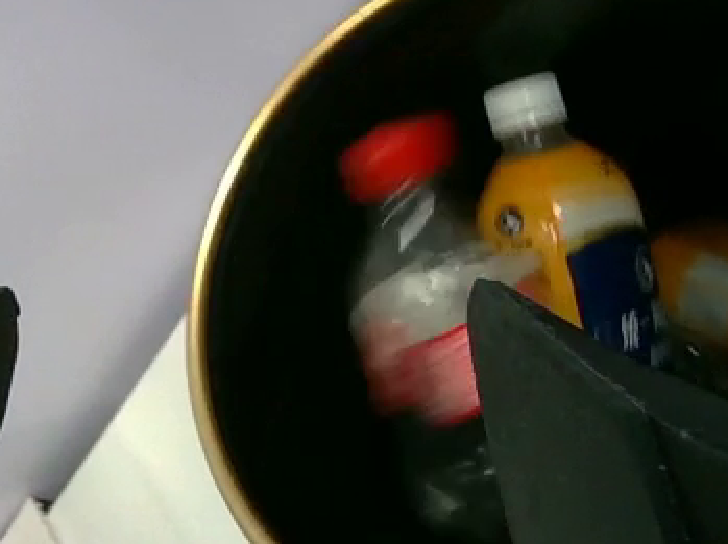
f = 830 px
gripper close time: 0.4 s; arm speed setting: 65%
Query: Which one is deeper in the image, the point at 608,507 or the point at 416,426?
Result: The point at 416,426 lies farther out.
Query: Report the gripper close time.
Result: The gripper close time is 0.4 s.
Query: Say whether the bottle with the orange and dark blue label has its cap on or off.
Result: Cap on
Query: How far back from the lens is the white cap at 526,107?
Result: 325 mm or so.
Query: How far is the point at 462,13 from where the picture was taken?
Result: About 306 mm from the camera.
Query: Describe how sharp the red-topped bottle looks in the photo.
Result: It is noticeably blurred, as if by motion.
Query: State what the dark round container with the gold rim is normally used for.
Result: It looks like a bin, which is normally used for holding rubbish or recyclables.
